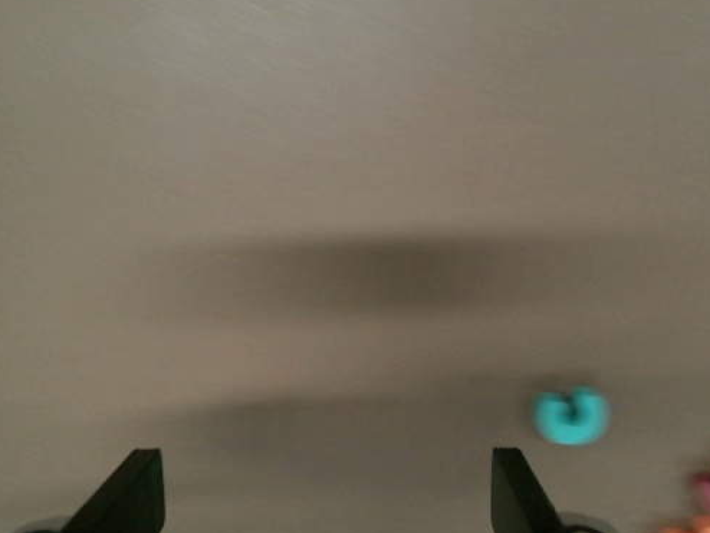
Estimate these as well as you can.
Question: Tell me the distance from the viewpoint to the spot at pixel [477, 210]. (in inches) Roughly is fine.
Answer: 8 in

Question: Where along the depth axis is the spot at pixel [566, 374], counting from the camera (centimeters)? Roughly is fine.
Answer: 23 cm

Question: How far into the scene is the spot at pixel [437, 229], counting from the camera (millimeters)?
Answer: 213 mm

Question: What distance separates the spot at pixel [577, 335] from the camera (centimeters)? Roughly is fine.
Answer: 22 cm

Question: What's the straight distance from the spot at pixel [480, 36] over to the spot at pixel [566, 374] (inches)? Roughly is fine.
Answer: 5 in

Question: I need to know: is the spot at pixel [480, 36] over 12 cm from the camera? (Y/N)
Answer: Y

